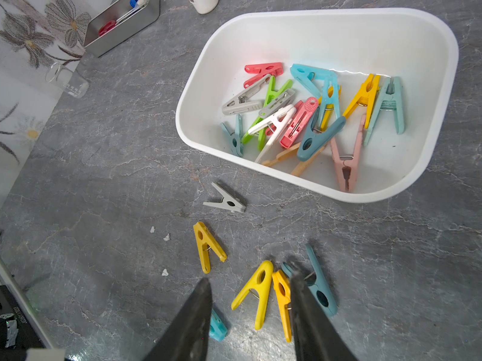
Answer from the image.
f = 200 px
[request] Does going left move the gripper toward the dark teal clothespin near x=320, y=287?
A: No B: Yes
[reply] A
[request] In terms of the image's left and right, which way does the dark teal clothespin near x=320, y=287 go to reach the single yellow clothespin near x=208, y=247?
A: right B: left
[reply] B
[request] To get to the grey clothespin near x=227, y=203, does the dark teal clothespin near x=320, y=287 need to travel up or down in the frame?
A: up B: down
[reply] A
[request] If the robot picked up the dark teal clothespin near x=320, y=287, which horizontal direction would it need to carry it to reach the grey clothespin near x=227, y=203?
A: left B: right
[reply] A
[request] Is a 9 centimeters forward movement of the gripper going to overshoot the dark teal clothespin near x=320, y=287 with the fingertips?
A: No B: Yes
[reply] B
